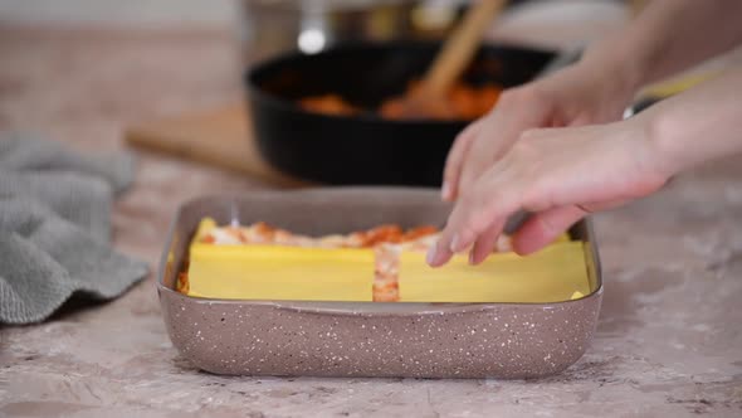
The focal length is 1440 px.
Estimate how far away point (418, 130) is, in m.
1.125
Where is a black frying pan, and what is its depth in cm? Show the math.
Location: (366, 131)
Endpoints: (255, 129), (555, 56)
Size in the image = sqrt((555 - 255)^2 + (129 - 56)^2) = 309 px
Physical size ≈ 25.4 cm
Depth = focal length * physical size / size in the image = 1440 * 25.4 / 309 = 118.4 cm
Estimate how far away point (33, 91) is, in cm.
155.9
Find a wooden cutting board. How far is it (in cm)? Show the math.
Location: (210, 141)
Endpoints: (127, 129), (308, 184)
Size in the image = sqrt((308 - 127)^2 + (184 - 129)^2) = 189 px
Physical size ≈ 17.9 cm
Depth = focal length * physical size / size in the image = 1440 * 17.9 / 189 = 136.4 cm
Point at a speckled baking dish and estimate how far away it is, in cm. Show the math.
Location: (365, 320)
Endpoints: (157, 282), (591, 331)
Size in the image = sqrt((591 - 157)^2 + (331 - 282)^2) = 437 px
Physical size ≈ 25.2 cm
Depth = focal length * physical size / size in the image = 1440 * 25.2 / 437 = 83.0 cm
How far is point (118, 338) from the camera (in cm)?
93.0
